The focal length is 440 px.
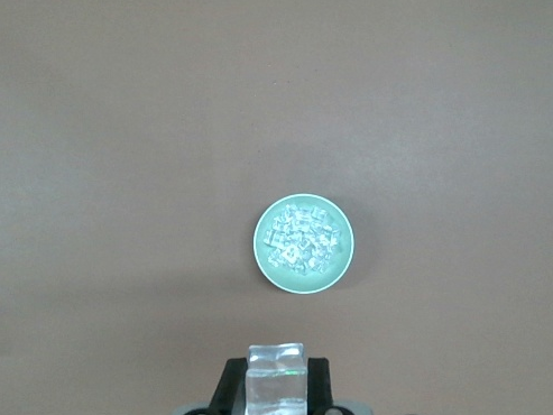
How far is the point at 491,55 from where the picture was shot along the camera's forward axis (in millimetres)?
610

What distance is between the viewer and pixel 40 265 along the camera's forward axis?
661mm

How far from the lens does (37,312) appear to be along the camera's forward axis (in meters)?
0.662

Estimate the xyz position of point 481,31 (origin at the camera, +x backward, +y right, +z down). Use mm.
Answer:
(-611, 295, -253)

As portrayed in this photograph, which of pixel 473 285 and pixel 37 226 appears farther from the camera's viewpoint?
pixel 37 226

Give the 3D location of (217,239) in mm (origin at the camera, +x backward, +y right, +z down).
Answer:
(-641, -86, 47)

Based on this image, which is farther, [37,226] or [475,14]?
[37,226]

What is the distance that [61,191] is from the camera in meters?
0.658

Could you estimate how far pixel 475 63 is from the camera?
0.612 metres

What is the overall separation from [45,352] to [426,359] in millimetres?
570

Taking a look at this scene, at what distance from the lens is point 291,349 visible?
172 mm

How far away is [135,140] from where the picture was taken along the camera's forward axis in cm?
64.9

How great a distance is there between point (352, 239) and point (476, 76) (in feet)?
0.978

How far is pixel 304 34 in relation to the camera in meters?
0.630

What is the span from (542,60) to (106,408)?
2.701 ft

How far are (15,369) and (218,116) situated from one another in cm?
48.7

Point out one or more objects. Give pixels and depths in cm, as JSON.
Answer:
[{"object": "bowl", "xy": [264, 270], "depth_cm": 59.3}]
